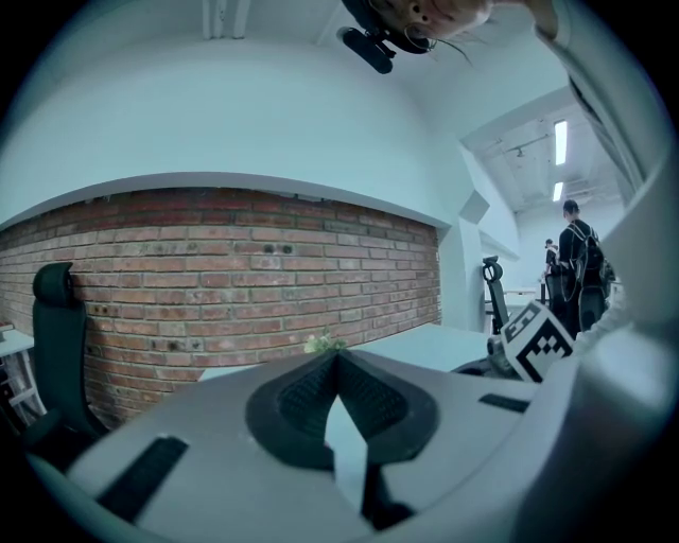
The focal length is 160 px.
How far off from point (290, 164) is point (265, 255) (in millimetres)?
341

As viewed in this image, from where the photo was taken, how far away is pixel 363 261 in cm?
76.4

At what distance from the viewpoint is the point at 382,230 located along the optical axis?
83.6cm

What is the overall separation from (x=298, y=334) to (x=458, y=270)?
3.510ft

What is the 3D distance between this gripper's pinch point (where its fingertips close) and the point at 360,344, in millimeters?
686

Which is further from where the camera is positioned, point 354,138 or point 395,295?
point 395,295

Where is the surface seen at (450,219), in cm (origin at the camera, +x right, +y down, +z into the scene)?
(78.4, -37.0, 97.2)

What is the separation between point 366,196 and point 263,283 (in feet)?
1.790

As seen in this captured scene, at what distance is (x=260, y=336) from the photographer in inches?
21.07

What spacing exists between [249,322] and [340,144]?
2.666 feet

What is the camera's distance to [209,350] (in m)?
0.446

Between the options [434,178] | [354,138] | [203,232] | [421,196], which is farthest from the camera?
[434,178]

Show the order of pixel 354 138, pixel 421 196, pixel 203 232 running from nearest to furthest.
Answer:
pixel 203 232 → pixel 354 138 → pixel 421 196

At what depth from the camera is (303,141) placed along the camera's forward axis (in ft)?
1.702

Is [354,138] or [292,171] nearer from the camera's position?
[292,171]

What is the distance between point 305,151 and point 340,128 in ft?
0.848

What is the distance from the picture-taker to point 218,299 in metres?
0.482

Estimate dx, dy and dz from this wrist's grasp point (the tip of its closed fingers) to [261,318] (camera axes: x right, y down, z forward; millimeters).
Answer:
(-295, 122, 434)

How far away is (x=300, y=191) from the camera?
57.9 centimetres

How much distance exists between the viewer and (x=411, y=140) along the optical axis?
854 mm

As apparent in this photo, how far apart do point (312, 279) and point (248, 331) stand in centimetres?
31.5

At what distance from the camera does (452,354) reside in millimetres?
522

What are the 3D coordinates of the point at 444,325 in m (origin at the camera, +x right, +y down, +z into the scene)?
(0.768, 0.397, 1.023)

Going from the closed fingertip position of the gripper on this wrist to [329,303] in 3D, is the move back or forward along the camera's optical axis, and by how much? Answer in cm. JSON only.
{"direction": "forward", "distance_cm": 56.0}

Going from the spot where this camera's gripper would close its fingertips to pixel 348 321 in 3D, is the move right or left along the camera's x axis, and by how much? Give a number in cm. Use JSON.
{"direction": "right", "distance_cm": 3.3}

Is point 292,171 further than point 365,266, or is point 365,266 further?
point 365,266

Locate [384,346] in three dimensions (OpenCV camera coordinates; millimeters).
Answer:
(209, 349, 687)
